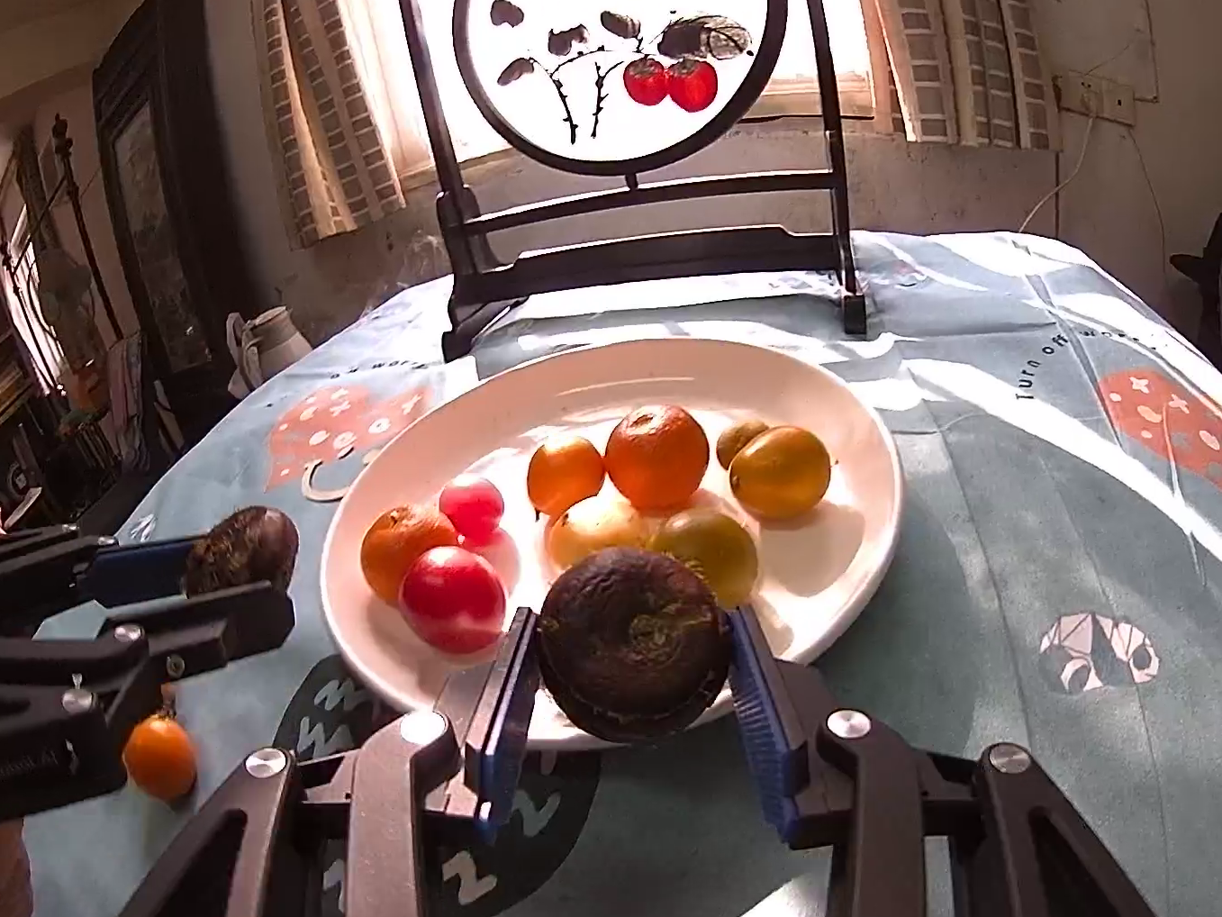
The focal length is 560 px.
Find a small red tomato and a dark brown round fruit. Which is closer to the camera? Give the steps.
Small red tomato: at (453, 598), depth ≈ 18.1 cm
Dark brown round fruit: at (633, 631), depth ≈ 10.8 cm
Compare the depths: 10.8 < 18.1
Closer: dark brown round fruit
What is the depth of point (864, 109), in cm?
76.9
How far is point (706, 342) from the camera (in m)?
0.32
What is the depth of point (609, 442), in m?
0.24
